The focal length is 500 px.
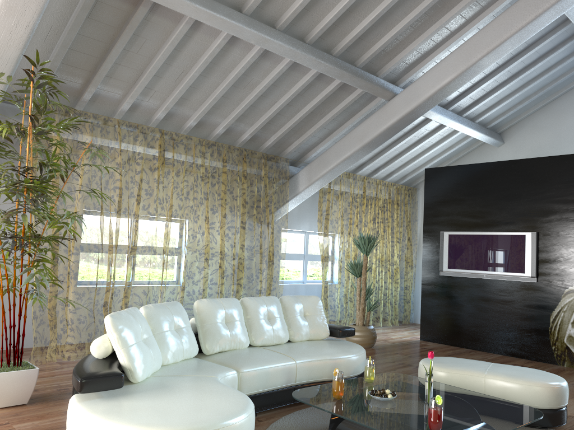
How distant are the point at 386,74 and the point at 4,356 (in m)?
5.31

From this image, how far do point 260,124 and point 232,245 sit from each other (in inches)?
217

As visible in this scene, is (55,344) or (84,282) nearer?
(84,282)

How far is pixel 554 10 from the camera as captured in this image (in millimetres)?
5037

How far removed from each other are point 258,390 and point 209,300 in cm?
82

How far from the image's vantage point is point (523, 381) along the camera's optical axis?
3.69m

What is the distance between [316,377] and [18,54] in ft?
11.2

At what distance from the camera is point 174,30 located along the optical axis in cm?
469

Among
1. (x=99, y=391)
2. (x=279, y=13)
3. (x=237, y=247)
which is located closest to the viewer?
(x=99, y=391)

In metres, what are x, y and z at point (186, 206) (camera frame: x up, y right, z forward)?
(0.19, -2.14, 10.65)

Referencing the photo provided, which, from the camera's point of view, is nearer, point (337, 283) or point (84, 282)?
point (84, 282)

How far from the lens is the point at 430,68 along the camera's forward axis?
6.37 meters

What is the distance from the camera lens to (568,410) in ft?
13.7

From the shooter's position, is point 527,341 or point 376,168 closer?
point 527,341

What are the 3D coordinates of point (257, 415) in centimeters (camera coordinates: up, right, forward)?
(-148, -22, 366)

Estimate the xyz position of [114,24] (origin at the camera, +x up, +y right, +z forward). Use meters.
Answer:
(1.71, -1.55, 4.47)

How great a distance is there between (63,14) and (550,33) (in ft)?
18.7

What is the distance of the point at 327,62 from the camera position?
5.35 m

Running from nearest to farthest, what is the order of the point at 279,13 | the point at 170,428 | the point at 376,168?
1. the point at 170,428
2. the point at 279,13
3. the point at 376,168

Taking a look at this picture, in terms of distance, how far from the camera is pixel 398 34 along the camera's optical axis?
18.1 ft

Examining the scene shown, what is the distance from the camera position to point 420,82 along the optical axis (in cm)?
597

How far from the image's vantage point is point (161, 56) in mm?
4878

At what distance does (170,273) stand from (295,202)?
428cm
